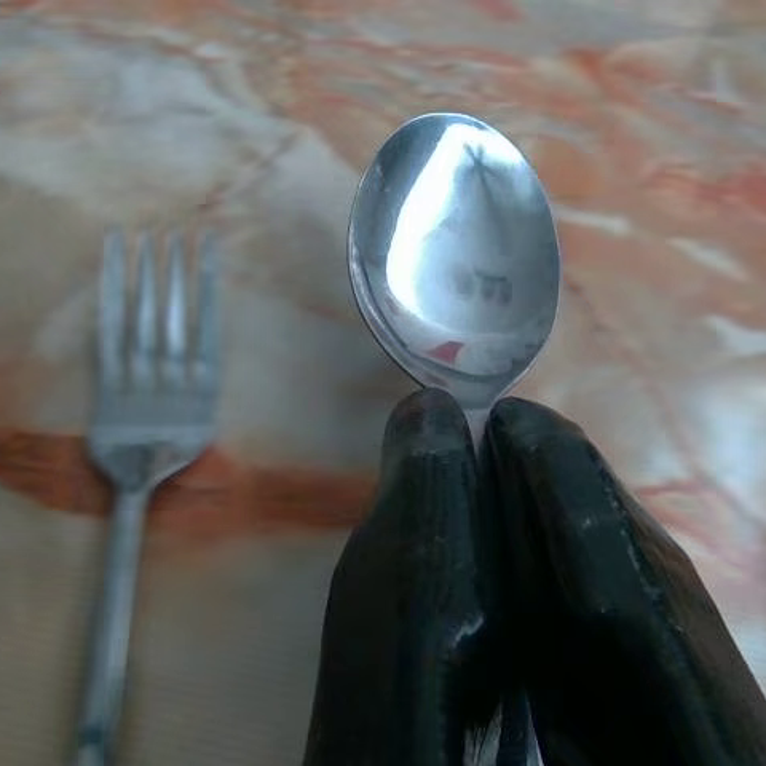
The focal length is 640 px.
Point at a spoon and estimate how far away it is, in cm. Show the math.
Position in the image: (454, 248)
Edges: (370, 166), (543, 345)
Size in the image = sqrt((543 - 370)^2 + (345 - 166)^2) = 249 px
True size: about 4.9 cm
Distance = focal length * true size / size in the image = 640 * 4.9 / 249 = 12.6 cm
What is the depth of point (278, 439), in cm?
11.8
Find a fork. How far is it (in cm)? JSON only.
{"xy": [152, 423], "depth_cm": 11.6}
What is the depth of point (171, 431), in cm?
11.6
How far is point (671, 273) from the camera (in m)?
0.159
